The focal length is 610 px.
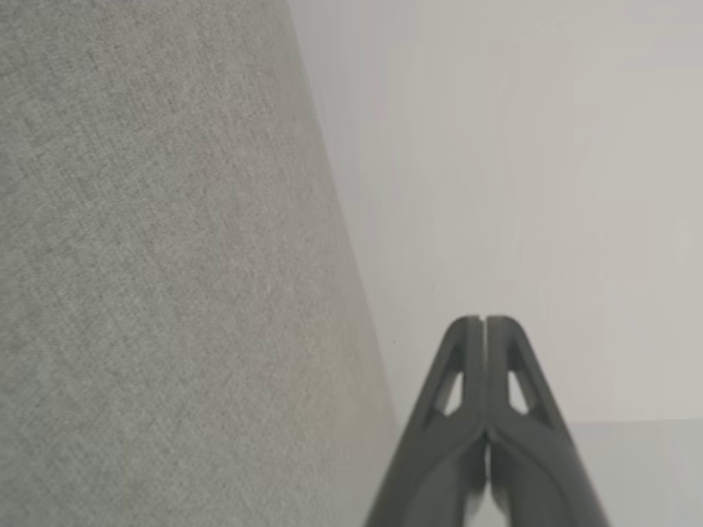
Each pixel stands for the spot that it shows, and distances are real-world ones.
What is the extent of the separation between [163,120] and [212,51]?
5.3 centimetres

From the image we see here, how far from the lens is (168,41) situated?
0.791 feet

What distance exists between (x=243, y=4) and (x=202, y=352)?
16.6 centimetres

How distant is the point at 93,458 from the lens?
7.86 inches

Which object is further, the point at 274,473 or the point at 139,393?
the point at 274,473

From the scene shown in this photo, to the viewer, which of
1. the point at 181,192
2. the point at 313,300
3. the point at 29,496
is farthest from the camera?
the point at 313,300

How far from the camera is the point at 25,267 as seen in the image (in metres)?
0.181

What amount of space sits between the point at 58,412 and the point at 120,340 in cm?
2.9

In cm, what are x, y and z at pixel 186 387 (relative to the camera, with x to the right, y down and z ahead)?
(-5.7, 4.4, 23.9)

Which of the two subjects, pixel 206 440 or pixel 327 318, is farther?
pixel 327 318

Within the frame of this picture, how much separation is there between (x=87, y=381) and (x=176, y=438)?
47 millimetres

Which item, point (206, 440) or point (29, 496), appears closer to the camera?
point (29, 496)

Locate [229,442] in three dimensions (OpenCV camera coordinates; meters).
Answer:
(-0.047, 0.071, 0.264)

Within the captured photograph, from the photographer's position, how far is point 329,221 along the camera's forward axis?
39.9 centimetres

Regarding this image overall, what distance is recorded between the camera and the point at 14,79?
18.0 cm

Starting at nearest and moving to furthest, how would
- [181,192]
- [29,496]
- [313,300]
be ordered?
[29,496] < [181,192] < [313,300]

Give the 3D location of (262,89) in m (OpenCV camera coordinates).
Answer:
(-0.043, -0.087, 0.316)

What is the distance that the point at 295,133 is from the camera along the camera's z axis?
35.6 cm

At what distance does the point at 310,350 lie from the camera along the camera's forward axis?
1.148 feet

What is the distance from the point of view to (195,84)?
0.256 meters

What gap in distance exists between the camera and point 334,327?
390 millimetres

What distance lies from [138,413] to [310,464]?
0.454 ft

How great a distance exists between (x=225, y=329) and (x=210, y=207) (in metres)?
0.049
